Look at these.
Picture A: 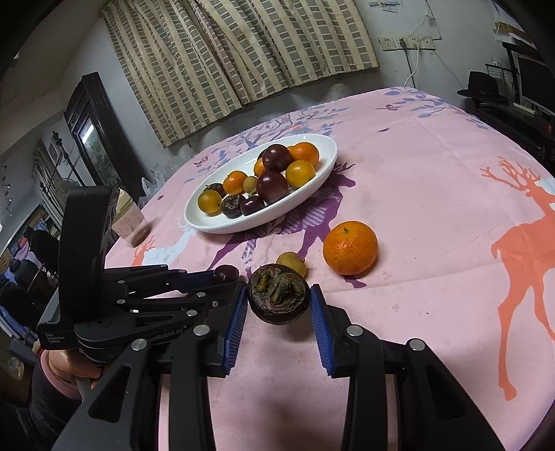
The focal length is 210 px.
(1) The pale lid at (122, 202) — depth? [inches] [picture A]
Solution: 14.2in
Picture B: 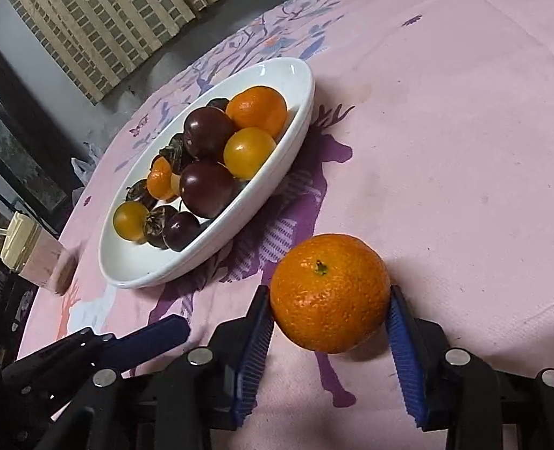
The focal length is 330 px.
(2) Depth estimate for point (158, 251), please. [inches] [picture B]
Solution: 10.7in
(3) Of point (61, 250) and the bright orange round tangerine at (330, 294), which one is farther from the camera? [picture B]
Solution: point (61, 250)
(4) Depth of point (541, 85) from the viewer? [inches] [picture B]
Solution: 5.2in
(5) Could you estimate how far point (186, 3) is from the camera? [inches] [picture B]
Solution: 34.7in
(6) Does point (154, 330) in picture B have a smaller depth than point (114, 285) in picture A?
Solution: no
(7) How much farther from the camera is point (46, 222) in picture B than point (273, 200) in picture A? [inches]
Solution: 58.3in
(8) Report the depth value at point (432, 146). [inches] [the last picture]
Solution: 6.5in
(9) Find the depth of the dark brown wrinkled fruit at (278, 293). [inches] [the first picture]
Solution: 4.3in
